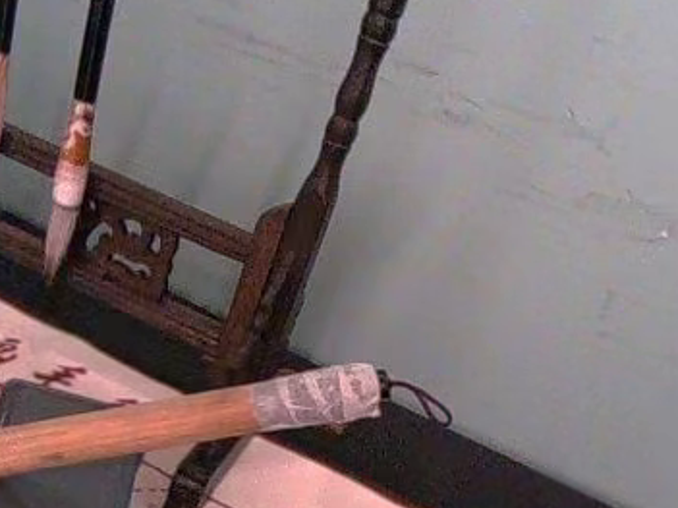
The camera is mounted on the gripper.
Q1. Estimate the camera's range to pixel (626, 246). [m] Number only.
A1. 0.38

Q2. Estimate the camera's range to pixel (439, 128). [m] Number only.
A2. 0.40

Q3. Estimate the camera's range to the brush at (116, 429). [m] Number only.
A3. 0.20

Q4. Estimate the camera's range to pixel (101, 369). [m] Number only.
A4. 0.38

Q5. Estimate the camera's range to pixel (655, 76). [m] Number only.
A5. 0.35

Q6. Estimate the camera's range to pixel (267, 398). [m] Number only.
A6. 0.20

